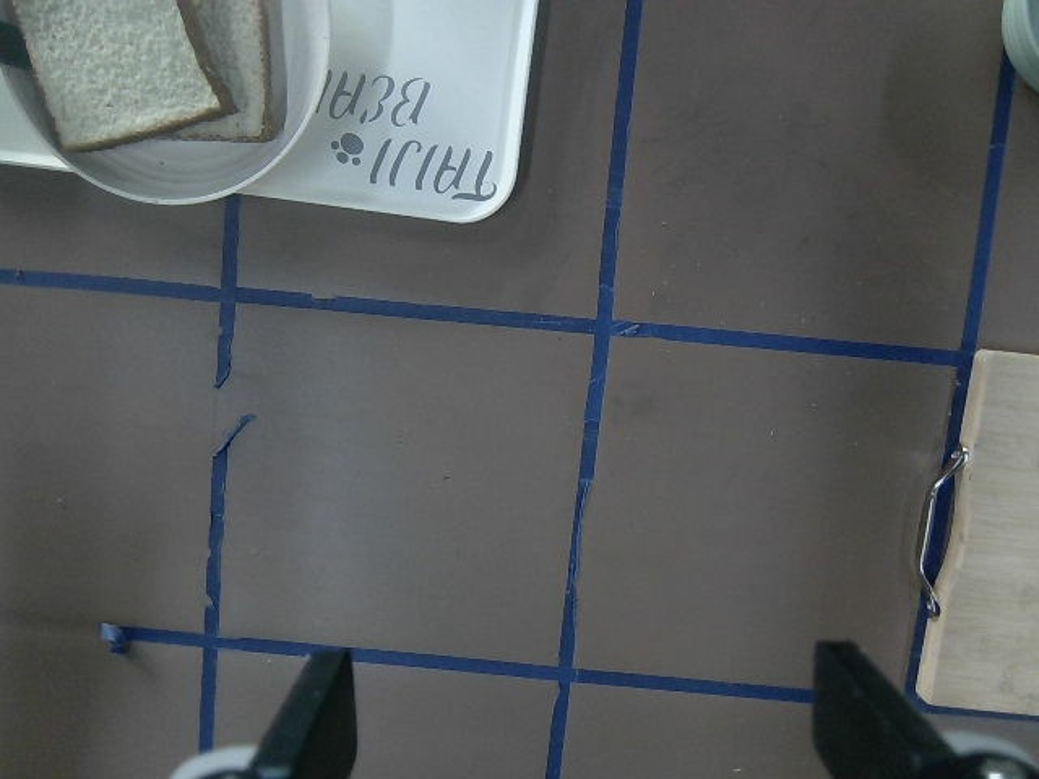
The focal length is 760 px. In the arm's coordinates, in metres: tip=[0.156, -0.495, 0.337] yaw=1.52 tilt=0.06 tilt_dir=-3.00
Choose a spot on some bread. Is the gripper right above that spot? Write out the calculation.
Bread: at (124, 72)
Spot straight below the gripper: (549, 451)
Offset right in the picture ≈ -0.242 m
Offset up in the picture ≈ 0.234 m
Picture right, in the arm's axes = (cos(yaw), sin(yaw)) = (cos(1.52), sin(1.52)) = (0.051, 0.999)
Picture up, in the arm's axes = (-sin(yaw), cos(yaw)) = (-0.999, 0.051)
Move = offset right × picture right + offset up × picture up = -0.242 × (0.051, 0.999) + 0.234 × (-0.999, 0.051) = (-0.246, -0.230) m
Goal = tip + move = (0.156, -0.495) + (-0.246, -0.230) = (-0.090, -0.725) m
Length of the move = √((-0.246)² + (-0.230)²) = 0.337 m
Lined up (within 0.02 m)? 0.337 ≥ 0.02, so no
